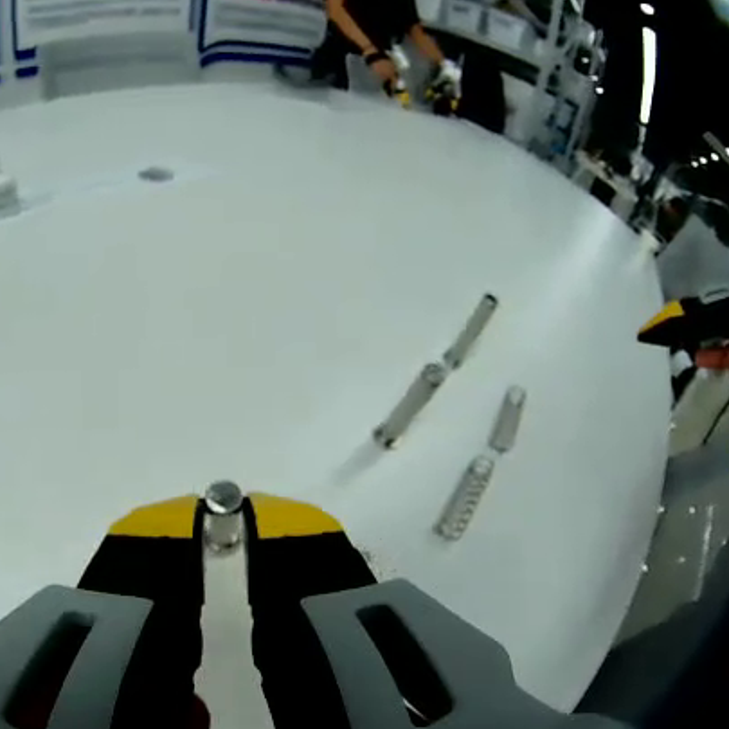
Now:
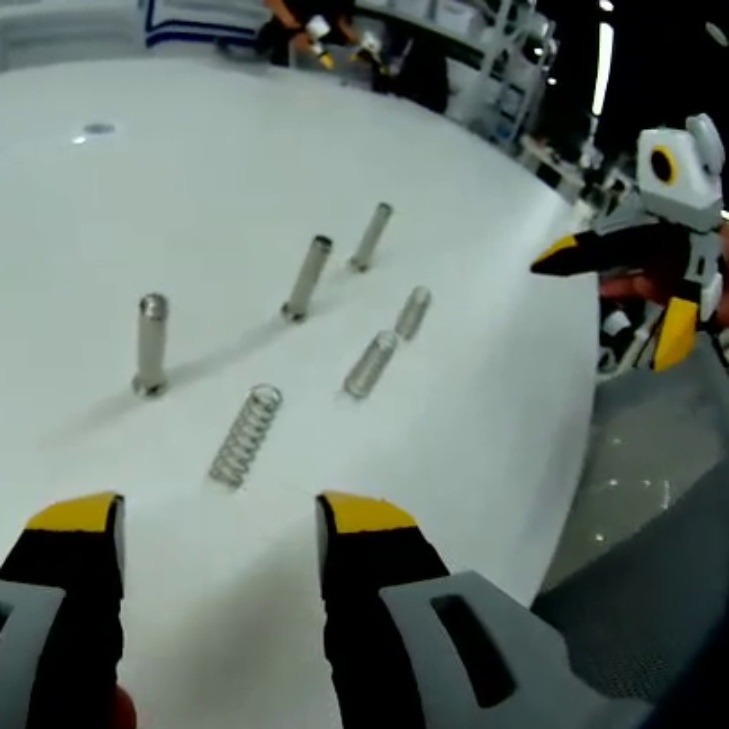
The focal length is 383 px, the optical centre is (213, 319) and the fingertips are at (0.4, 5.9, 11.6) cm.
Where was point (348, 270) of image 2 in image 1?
[443, 370]
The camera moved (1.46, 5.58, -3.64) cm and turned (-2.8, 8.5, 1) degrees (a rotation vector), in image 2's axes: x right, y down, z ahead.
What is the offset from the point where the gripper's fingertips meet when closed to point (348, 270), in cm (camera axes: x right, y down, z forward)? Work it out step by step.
Same point in image 1: (443, 370)
Lens distortion: too large to triangulate
Estimated depth ~ 28.6 cm
Right of the camera ~ 10.6 cm
Down from the camera ~ -3.8 cm
From the fingertips = (right, down, depth) - fingertips = (10.6, -3.8, 28.6) - (0.4, 5.9, 11.6) = (10.2, -9.7, 17.0) cm
Would the fingertips close on that exact spot? no
